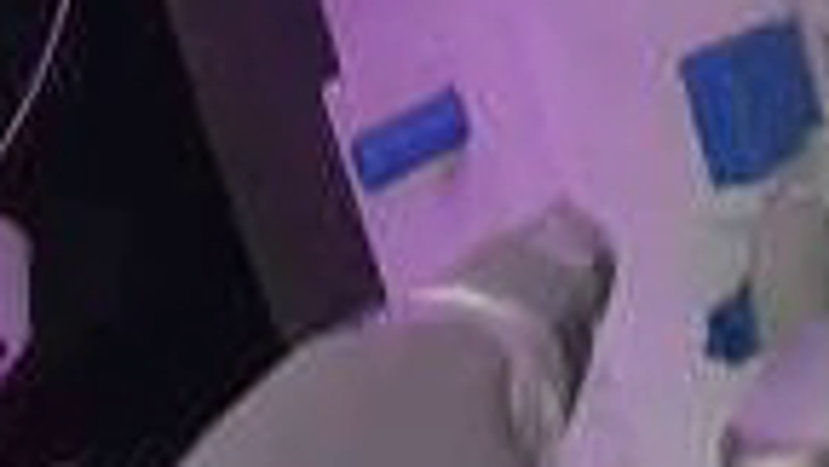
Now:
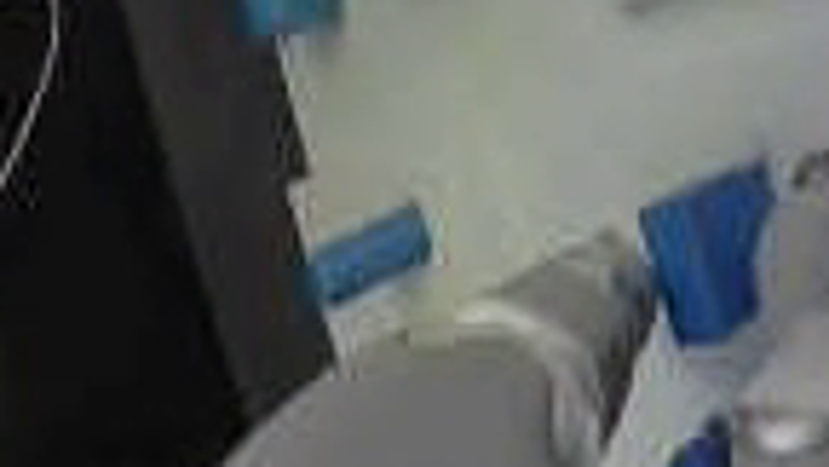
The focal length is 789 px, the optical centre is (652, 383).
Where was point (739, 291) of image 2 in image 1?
[777, 134]
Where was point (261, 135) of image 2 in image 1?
[293, 36]
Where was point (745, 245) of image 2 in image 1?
[782, 93]
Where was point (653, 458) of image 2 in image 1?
[690, 308]
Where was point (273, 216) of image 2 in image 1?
[306, 114]
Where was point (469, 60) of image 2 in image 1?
out of view
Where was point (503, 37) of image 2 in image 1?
out of view
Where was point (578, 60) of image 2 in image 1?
out of view
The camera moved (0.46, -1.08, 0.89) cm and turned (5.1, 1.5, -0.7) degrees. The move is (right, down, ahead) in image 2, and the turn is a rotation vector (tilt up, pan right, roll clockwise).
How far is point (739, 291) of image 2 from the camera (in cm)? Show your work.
Same point in image 1: (777, 134)
Lens distortion: too large to triangulate
Depth: about 13.9 cm
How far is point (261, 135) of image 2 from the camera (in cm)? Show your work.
Same point in image 1: (293, 36)
Lens distortion: too large to triangulate
Depth: about 37.2 cm
